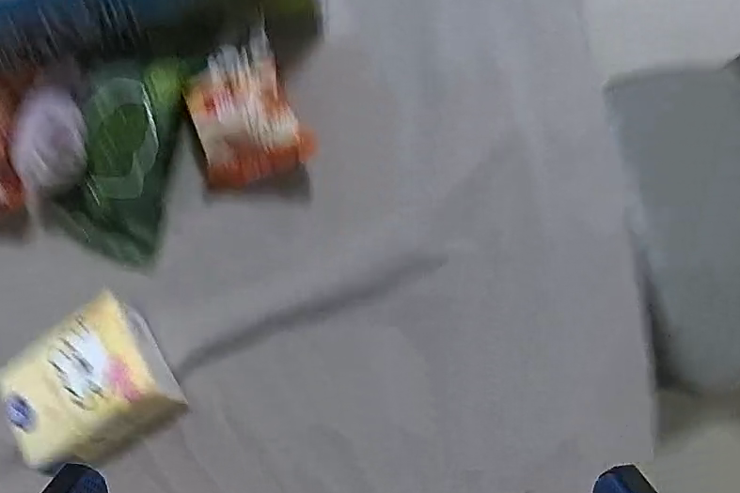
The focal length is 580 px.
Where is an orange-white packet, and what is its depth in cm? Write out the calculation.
Location: (246, 117)
Edge pixels: (197, 137), (287, 100)
Span in the image = sqrt((287 - 197)^2 + (137 - 100)^2) = 97 px
Physical span ≈ 5.0 cm
Distance from the camera = focal length * physical span / span in the image = 580 * 5.0 / 97 = 29.9 cm
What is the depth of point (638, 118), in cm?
56.3
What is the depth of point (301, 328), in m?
0.271
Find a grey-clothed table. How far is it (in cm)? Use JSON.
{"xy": [401, 229], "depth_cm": 27.6}
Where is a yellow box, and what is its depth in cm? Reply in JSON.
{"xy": [89, 383], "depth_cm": 25.2}
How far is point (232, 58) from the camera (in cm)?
29.2
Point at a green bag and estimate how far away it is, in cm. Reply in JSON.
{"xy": [122, 154], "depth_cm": 29.0}
